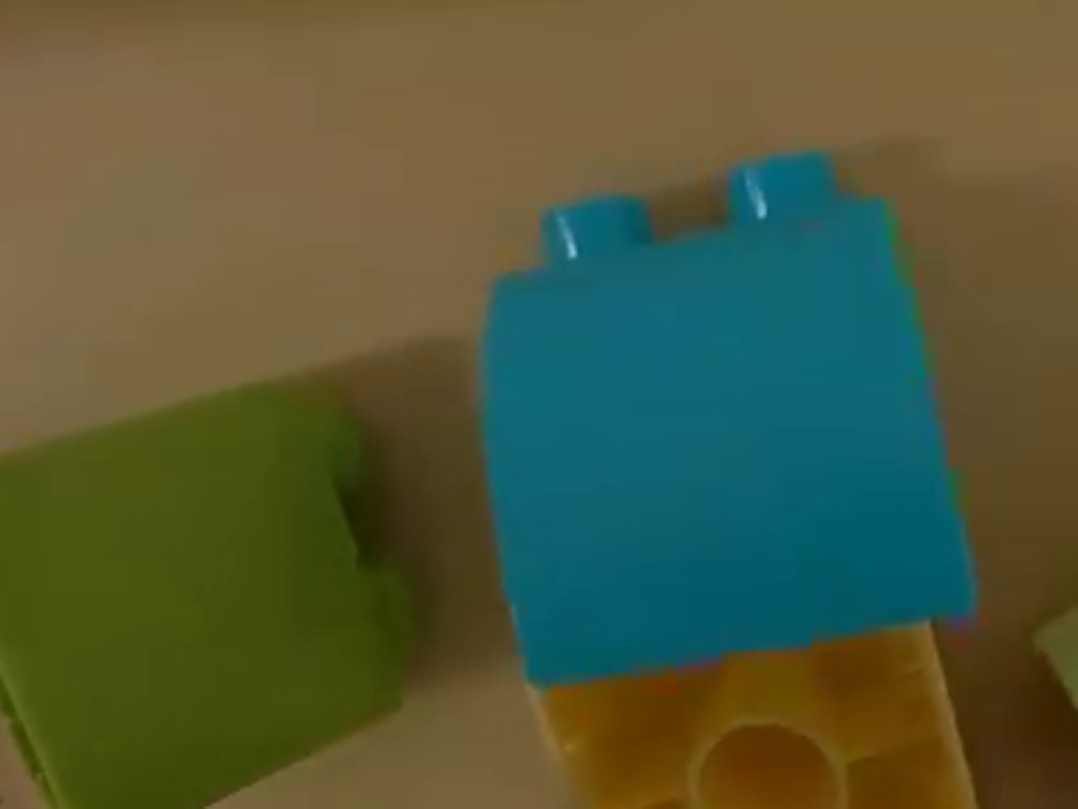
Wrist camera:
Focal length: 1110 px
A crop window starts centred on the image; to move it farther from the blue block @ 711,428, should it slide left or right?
Left.

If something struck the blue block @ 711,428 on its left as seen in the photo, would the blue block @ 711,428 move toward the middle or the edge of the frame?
The edge.

